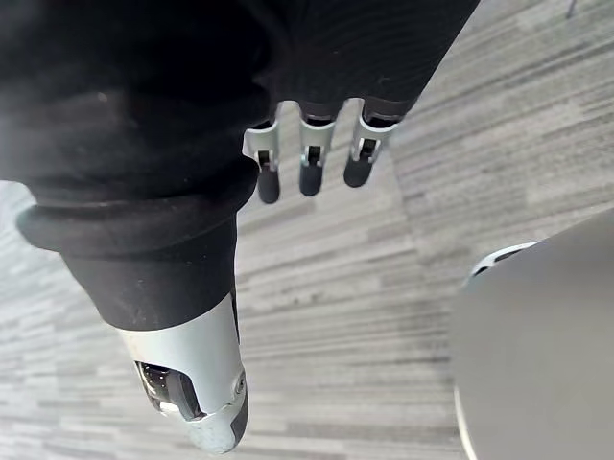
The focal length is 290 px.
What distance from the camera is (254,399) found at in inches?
25.98

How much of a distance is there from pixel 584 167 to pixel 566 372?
44.9 centimetres

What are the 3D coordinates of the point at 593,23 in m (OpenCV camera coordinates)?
(0.447, -0.330, 0.417)

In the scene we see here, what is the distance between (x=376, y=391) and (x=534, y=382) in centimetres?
45.3

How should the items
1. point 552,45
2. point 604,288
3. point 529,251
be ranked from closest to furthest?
point 604,288 < point 529,251 < point 552,45

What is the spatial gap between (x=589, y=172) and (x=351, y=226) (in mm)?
362

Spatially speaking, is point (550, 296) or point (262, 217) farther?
point (262, 217)

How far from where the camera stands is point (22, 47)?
3.2 centimetres

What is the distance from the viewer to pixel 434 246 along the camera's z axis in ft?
1.65

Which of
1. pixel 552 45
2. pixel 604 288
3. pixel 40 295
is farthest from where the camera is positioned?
pixel 40 295

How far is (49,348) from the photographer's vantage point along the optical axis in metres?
1.12

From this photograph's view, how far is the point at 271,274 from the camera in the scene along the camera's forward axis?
0.66m

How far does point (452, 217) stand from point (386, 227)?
11.0 cm

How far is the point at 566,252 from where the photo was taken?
14.7 centimetres

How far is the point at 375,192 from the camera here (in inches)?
21.99

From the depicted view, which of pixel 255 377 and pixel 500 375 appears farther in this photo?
pixel 255 377

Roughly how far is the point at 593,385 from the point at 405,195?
0.45 meters

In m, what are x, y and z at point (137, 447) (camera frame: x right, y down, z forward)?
(-0.459, 0.591, 0.835)

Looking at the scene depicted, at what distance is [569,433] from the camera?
0.12 m

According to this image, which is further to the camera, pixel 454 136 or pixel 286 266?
pixel 286 266

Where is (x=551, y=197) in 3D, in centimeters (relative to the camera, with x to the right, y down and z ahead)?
(38.0, -6.6, 43.3)

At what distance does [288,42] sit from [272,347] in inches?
25.69

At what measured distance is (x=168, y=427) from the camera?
0.78 metres
